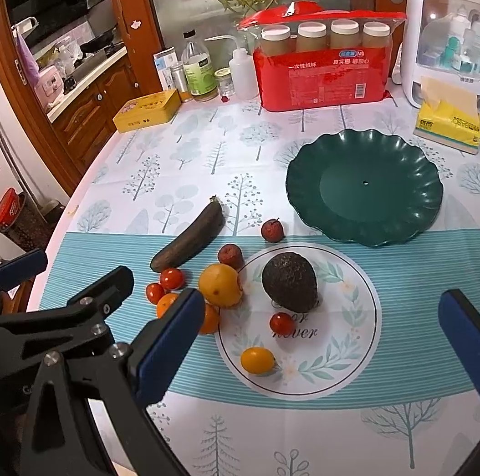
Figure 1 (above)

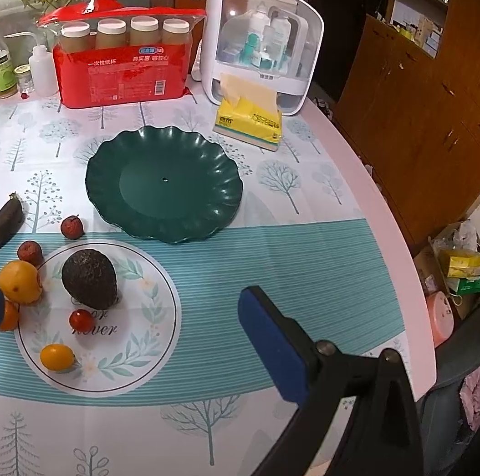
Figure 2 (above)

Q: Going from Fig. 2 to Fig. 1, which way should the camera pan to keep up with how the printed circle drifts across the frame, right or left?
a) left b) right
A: b) right
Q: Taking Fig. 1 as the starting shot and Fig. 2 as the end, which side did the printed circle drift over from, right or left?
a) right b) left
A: a) right
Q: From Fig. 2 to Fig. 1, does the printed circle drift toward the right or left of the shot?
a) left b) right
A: b) right
